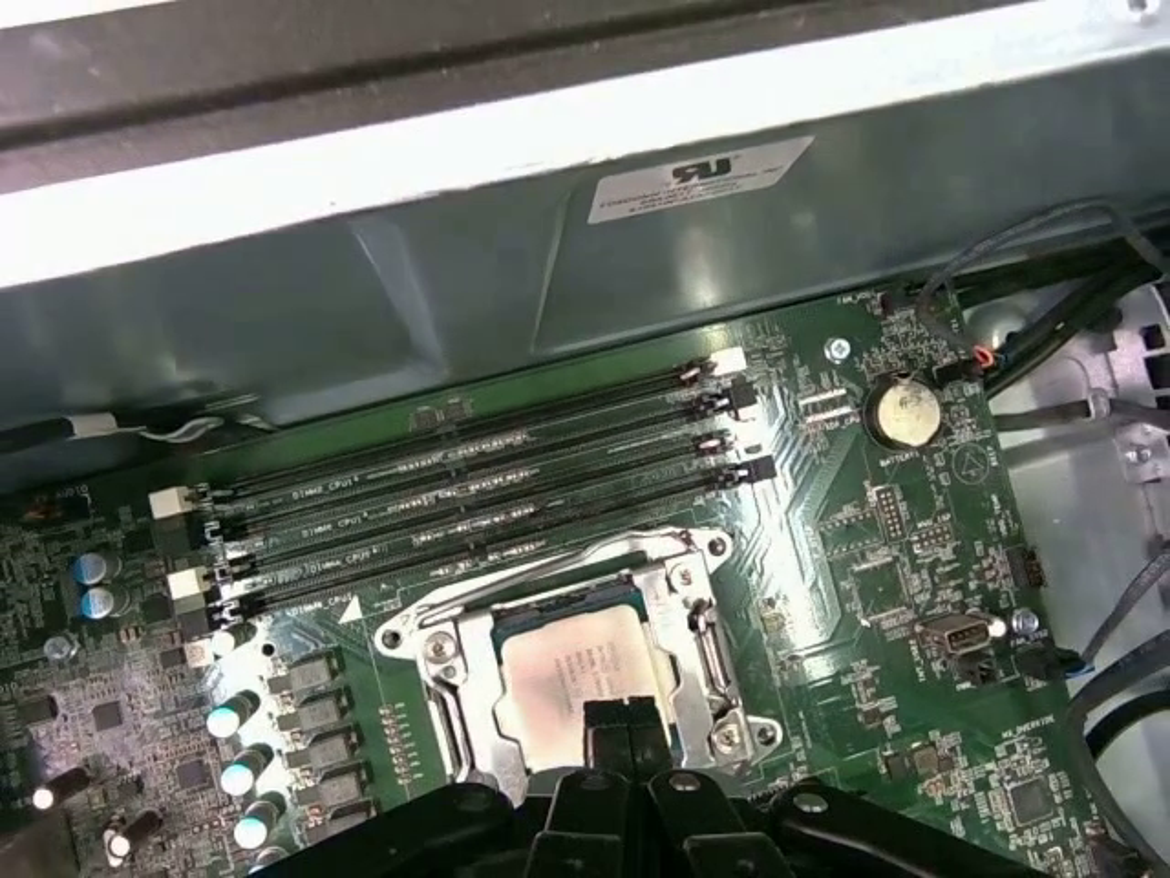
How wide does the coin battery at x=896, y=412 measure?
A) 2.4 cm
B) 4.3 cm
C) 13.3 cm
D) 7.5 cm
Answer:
A) 2.4 cm
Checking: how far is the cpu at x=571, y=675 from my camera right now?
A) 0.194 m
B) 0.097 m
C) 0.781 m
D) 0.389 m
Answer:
A) 0.194 m
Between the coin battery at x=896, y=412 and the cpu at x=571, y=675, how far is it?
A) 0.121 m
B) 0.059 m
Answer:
A) 0.121 m
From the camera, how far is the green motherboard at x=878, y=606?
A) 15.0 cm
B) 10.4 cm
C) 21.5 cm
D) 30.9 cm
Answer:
C) 21.5 cm
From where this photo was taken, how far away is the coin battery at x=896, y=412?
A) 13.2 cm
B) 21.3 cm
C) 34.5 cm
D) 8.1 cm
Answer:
B) 21.3 cm
